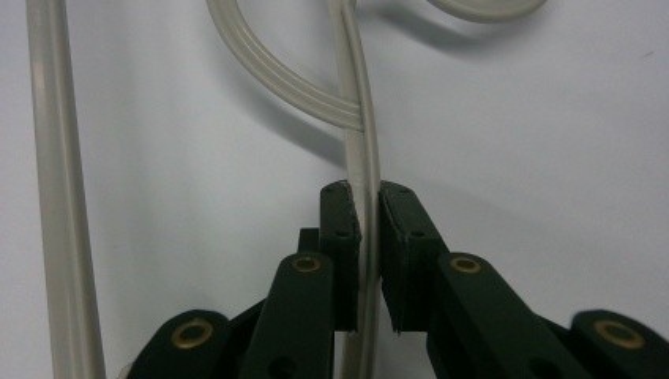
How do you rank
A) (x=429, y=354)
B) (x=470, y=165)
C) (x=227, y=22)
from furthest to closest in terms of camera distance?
(x=470, y=165), (x=227, y=22), (x=429, y=354)

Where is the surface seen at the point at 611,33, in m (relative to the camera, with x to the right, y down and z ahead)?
(0.109, -0.061, 0.133)

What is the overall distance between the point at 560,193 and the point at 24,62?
8.24 inches

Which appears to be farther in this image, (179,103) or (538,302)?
(179,103)

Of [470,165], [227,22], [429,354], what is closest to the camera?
[429,354]

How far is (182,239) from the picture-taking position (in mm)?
117

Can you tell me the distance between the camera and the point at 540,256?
112 mm

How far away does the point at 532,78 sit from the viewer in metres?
0.129

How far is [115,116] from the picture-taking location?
0.129m

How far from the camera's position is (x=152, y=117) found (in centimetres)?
12.9

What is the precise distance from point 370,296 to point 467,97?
84 millimetres

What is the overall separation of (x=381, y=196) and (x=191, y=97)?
0.086 m

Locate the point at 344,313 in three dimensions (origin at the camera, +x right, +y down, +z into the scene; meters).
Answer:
(0.002, 0.028, 0.076)

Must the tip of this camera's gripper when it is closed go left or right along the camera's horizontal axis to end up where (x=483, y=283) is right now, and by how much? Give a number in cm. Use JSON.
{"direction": "right", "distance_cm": 1.9}

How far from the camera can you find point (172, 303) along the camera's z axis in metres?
0.111

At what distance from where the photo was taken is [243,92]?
0.131 m

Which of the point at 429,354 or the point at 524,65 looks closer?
the point at 429,354

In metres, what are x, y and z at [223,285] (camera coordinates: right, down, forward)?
(-0.036, 0.031, 0.112)

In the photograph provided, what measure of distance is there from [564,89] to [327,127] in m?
0.090

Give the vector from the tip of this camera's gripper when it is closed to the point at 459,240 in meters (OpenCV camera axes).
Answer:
(0.033, 0.011, 0.002)

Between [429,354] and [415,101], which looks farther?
[415,101]

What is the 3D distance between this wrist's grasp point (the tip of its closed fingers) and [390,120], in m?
0.036

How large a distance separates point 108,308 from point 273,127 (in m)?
0.082

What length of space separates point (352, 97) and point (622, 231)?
10.1 centimetres

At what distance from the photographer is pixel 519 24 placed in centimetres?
13.6

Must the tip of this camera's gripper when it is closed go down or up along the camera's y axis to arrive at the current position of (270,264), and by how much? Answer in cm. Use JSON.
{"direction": "down", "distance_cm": 1.8}

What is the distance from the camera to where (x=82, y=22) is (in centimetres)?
14.1
